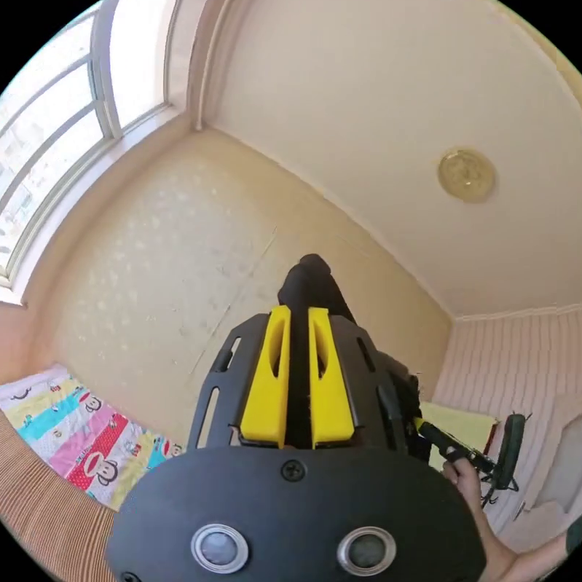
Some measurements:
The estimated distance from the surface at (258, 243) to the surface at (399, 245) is 1.41 m.
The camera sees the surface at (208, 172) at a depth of 1.55 m.
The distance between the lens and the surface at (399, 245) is 1.91 m.
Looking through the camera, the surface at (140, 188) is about 1.34 m away.
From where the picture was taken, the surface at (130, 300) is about 1.15 m away.
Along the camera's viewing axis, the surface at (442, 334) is 2.11 m out.
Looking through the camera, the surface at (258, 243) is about 1.55 m away.
